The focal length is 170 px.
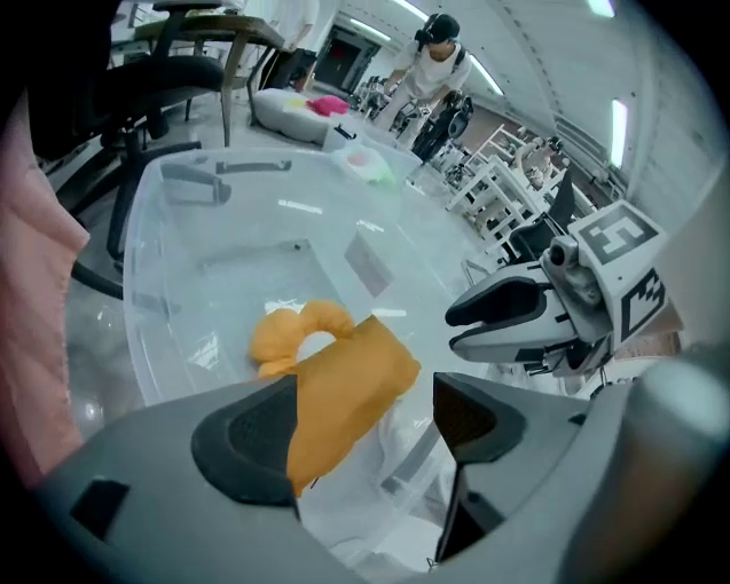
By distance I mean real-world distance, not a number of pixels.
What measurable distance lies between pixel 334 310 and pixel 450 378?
0.38 m

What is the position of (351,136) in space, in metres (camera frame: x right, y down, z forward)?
(-0.077, -0.824, 0.732)

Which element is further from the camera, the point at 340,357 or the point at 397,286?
the point at 397,286

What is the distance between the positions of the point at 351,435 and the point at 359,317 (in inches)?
12.84

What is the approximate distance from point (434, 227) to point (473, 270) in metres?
0.46

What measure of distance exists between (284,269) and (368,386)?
39.9cm

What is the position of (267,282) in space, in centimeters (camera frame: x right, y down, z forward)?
(-27.2, -2.7, 44.8)

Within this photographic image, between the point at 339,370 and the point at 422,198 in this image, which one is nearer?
the point at 339,370

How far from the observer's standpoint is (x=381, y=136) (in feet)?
3.57

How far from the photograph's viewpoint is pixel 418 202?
1.38 meters

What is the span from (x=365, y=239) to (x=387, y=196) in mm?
898

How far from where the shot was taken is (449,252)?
1.20 m

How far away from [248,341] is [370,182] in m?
1.14

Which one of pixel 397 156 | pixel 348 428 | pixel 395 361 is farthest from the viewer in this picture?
pixel 397 156

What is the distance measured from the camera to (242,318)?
1.229ft

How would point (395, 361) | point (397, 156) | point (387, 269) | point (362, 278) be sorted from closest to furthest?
point (395, 361)
point (387, 269)
point (362, 278)
point (397, 156)

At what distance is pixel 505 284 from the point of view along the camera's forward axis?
0.14 metres

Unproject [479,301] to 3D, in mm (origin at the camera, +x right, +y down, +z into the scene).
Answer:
(113, 10, 152)

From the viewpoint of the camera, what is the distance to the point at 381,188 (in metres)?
1.12

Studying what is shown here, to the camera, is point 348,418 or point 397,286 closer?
point 348,418

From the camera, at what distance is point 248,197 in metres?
0.34

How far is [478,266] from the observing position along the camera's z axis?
1298mm

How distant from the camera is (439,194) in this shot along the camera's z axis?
6.429ft
